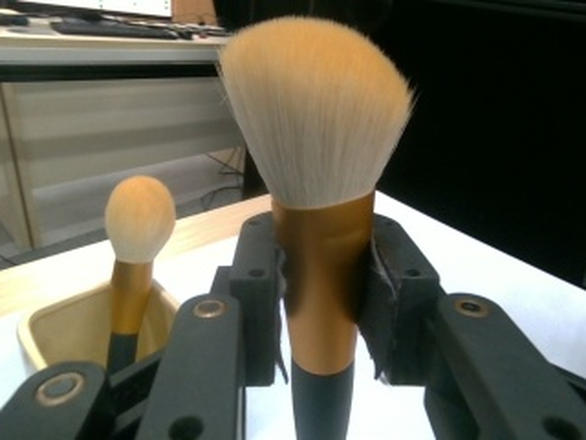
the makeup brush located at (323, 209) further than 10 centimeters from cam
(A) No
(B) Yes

A

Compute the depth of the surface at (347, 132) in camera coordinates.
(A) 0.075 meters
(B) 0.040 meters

A

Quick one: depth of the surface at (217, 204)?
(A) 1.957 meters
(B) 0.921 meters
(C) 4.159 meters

A

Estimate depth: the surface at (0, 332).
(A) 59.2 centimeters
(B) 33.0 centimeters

B

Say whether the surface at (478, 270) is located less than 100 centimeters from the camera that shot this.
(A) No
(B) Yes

B

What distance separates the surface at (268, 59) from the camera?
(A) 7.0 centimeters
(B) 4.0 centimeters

A

